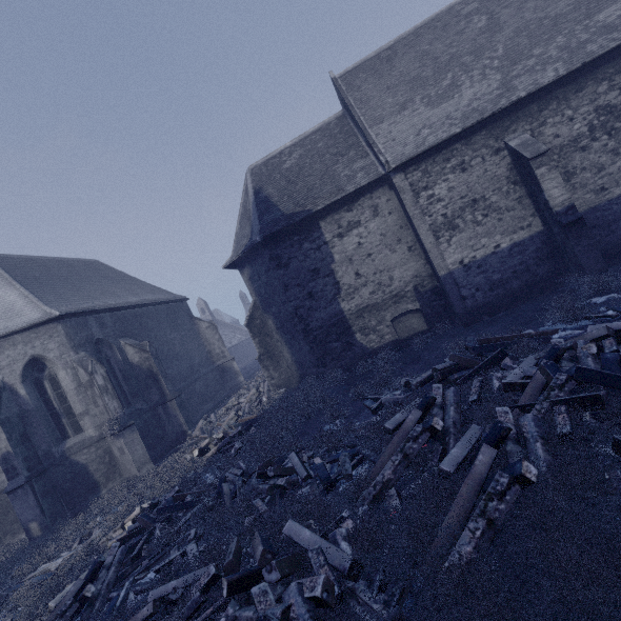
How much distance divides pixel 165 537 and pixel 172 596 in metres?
2.75

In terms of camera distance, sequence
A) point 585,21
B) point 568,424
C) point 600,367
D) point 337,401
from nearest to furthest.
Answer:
point 568,424, point 600,367, point 337,401, point 585,21

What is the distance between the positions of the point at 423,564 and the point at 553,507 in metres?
1.59

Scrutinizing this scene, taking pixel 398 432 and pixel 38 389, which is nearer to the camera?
pixel 398 432

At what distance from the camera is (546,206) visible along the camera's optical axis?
11.9 metres

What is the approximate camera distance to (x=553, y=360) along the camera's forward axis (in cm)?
650

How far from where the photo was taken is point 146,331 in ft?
61.3

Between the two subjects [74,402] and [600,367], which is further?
[74,402]

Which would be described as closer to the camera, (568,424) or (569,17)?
(568,424)

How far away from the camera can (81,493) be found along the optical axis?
515 inches

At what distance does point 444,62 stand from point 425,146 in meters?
4.95

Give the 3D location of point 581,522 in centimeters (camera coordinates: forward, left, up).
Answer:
(347, -270, -211)

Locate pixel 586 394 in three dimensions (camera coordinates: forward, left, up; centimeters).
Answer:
(514, -412, -124)

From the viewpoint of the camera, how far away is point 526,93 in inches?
466

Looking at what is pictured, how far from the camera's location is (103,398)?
13341 mm

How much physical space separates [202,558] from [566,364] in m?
7.73

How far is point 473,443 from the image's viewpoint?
5.55m

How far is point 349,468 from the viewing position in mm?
6934

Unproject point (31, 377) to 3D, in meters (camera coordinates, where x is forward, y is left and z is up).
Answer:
(13.35, 11.19, -2.65)

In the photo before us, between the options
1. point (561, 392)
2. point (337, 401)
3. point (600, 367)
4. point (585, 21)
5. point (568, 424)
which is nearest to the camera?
point (568, 424)

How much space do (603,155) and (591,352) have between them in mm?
10009

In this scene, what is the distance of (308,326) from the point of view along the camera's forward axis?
15.3 metres

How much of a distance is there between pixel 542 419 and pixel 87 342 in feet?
54.3
